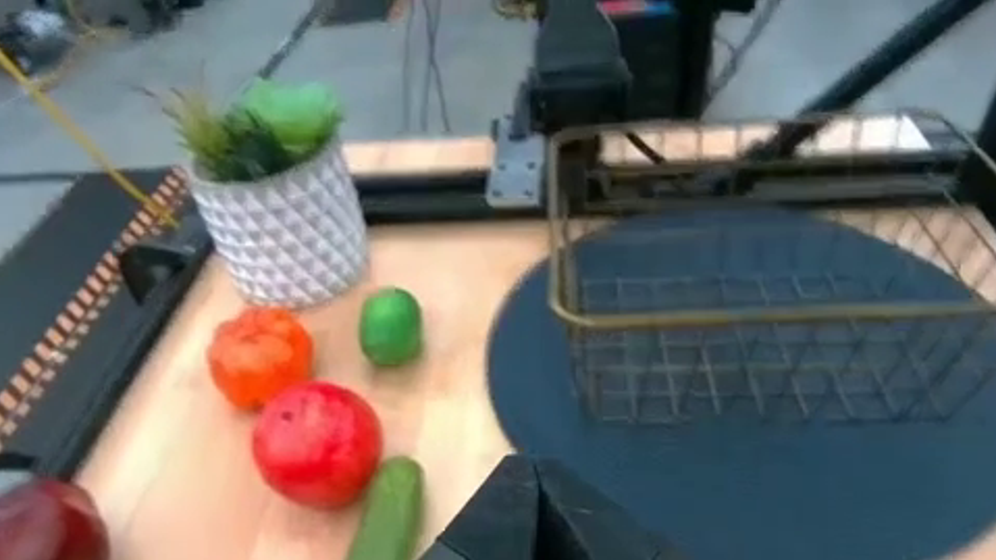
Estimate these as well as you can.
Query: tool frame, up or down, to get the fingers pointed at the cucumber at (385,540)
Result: The gripper should go down.
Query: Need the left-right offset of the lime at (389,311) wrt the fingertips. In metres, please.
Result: Something like 0.070 m to the left.
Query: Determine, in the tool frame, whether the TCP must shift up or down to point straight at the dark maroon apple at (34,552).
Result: Go down.
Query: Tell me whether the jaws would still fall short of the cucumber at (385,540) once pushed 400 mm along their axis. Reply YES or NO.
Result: NO.
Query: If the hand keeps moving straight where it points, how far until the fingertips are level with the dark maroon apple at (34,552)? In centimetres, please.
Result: 22.1 cm forward.
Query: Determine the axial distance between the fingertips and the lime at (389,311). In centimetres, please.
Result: About 40.3 cm.
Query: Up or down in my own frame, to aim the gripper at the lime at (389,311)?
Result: You'd move down.
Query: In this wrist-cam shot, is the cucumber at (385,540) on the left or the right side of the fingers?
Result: Left for the cucumber at (385,540).
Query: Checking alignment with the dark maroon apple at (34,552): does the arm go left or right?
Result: Confirmed: left.
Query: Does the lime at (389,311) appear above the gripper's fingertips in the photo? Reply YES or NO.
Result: YES.
